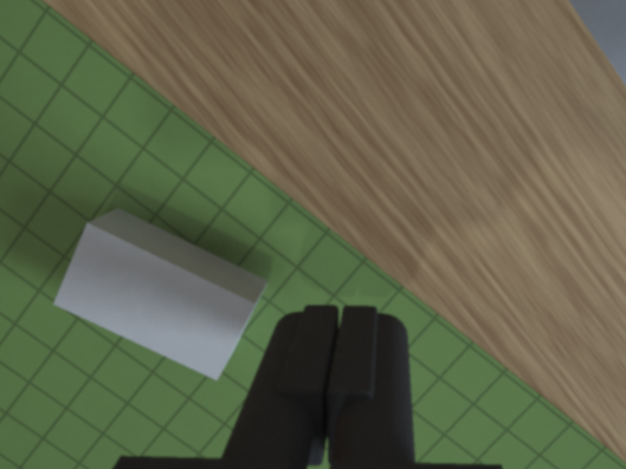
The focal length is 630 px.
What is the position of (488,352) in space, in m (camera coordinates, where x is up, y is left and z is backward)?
(-0.031, -0.047, -0.164)

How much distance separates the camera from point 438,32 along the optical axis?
0.146 meters

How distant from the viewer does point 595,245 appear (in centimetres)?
15.4

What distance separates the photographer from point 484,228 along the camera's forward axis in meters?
0.156

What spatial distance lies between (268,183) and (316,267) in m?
0.025

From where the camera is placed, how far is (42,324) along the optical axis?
0.175 m

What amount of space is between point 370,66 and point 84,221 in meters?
0.082

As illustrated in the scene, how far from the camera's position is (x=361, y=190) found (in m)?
0.158

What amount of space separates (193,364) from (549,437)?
0.316ft

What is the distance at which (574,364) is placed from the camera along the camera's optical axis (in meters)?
0.162

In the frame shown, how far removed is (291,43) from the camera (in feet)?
0.496

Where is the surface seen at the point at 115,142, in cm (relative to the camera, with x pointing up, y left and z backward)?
(2.3, 4.8, -16.1)

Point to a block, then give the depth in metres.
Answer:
(160, 291), 0.151 metres

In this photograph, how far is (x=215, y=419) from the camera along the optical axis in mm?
176
